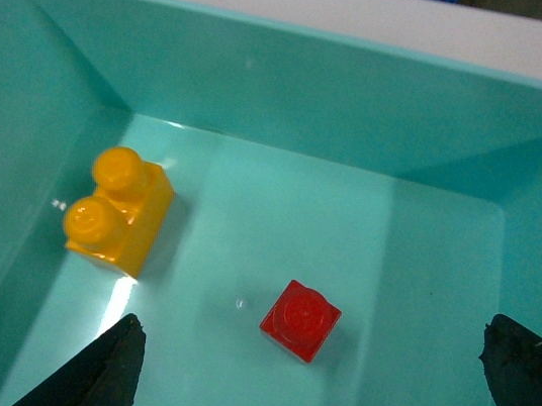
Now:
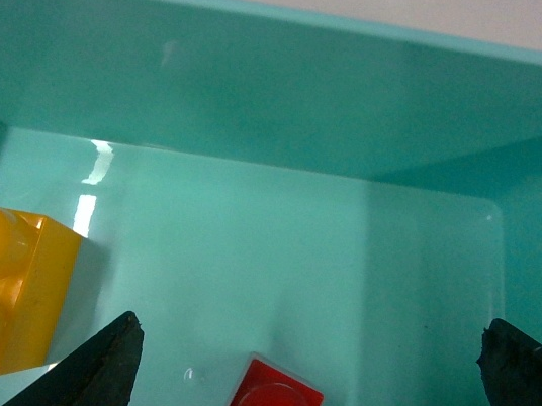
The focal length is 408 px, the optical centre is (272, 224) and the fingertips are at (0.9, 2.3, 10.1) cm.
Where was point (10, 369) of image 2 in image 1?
[121, 268]
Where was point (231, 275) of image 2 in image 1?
[279, 234]
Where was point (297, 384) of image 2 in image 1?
[323, 297]
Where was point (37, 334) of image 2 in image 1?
[138, 251]
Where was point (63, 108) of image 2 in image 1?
[173, 100]
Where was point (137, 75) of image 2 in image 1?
[230, 78]
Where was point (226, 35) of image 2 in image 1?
[290, 54]
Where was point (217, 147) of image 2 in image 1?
[280, 141]
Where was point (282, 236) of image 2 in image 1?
[322, 211]
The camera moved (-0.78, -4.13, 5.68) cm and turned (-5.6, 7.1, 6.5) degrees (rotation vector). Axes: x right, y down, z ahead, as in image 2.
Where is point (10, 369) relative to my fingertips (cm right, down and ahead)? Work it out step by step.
Match in image 1: (121, 268)
Lens distortion: small
With the camera's turn undone = (121, 268) rotated by (5.6, -7.1, -6.5) degrees = (66, 250)
Shift in y = 250 - 369 = -119 px
Pixels from centre = 250 - 224 = 26 px
Depth = (focal length * move down - pixels from centre * move ahead) / shift = (408 * (-4.13) - 26 * 5.68) / (-119) = (-1685.04 - 147.68) / (-119) = -1832.72 / (-119) = 15.4 cm
Right of the camera = (x - centre x) * depth / focal length = (10 - 272) * 15.4 / 408 = -9.9 cm
Down from the camera = (y - centre y) * depth / focal length = (369 - 224) * 15.4 / 408 = 5.5 cm
From the fingertips = (right, down, depth) - fingertips = (-9.9, 5.5, 15.4) - (0.9, 2.3, 10.1) = (-10.8, 3.2, 5.3) cm
Would closing now pinch that exact spot? no
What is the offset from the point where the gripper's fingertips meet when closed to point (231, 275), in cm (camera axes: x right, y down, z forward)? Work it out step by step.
Match in image 1: (279, 234)
Lens distortion: small
With the camera's turn undone = (279, 234) rotated by (5.6, -7.1, -6.5) degrees = (227, 196)
Shift in y = 196 - 275 = -79 px
Pixels from centre = 196 - 224 = -28 px
Depth = (focal length * move down - pixels from centre * move ahead) / shift = (408 * (-4.13) - (-28) * 5.68) / (-79) = (-1685.04 - (-159.04)) / (-79) = -1526 / (-79) = 19.3 cm
Right of the camera = (x - centre x) * depth / focal length = (231 - 272) * 19.3 / 408 = -1.9 cm
Down from the camera = (y - centre y) * depth / focal length = (275 - 224) * 19.3 / 408 = 2.4 cm
From the fingertips = (right, down, depth) - fingertips = (-1.9, 2.4, 19.3) - (0.9, 2.3, 10.1) = (-2.8, 0.1, 9.2) cm
Would closing now pinch that exact spot? no
